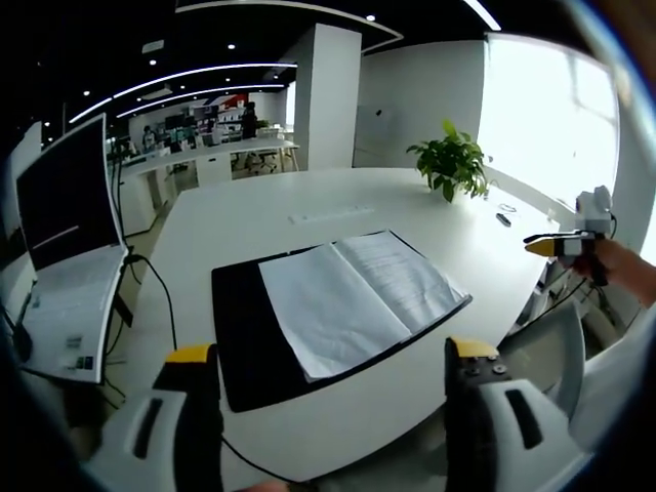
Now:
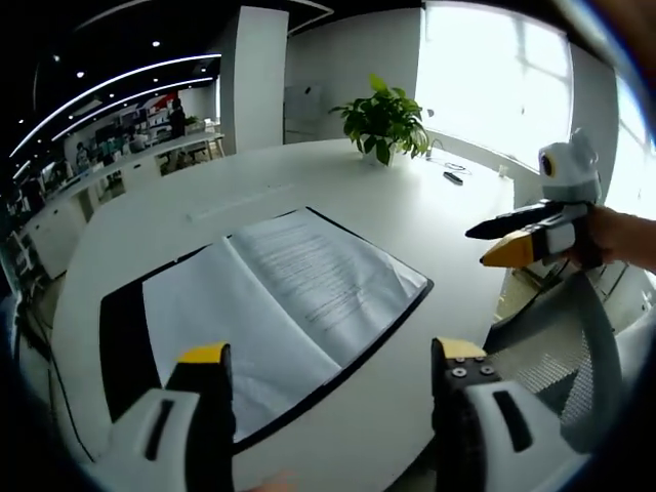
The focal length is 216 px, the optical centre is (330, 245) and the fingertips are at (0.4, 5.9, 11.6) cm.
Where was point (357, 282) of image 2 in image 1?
[424, 287]
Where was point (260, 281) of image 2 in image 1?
[362, 277]
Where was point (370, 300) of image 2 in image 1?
[431, 299]
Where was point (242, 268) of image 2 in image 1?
[348, 266]
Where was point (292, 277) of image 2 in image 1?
[384, 277]
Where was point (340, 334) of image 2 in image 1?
[413, 315]
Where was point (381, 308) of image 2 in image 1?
[438, 305]
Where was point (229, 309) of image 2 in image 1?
[341, 291]
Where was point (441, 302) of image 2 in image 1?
[474, 311]
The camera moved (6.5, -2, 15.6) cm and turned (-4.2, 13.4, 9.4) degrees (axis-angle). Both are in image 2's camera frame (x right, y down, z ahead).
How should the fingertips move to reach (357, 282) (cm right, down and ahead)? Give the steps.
In image 1: (424, 287)
Lens distortion: too large to triangulate
Estimated depth ≈ 28.9 cm
Right of the camera = (x - centre x) × depth / focal length = (357 - 330) × 28.9 / 216 = 3.6 cm
Down from the camera = (y - centre y) × depth / focal length = (282 - 245) × 28.9 / 216 = 5.0 cm
Offset = (right, down, depth) - fingertips = (3.6, 5.0, 28.9) - (0.4, 5.9, 11.6) = (3.2, -0.9, 17.3) cm
Is that point where the fingertips would close? no
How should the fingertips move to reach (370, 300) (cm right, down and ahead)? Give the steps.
In image 1: (431, 299)
Lens distortion: too large to triangulate
Estimated depth ≈ 26.4 cm
Right of the camera ≈ 5.0 cm
Down from the camera ≈ 7.0 cm
Offset = (right, down, depth) - fingertips = (5.0, 7.0, 26.4) - (0.4, 5.9, 11.6) = (4.6, 1.1, 14.8) cm
Is that point where the fingertips would close? no
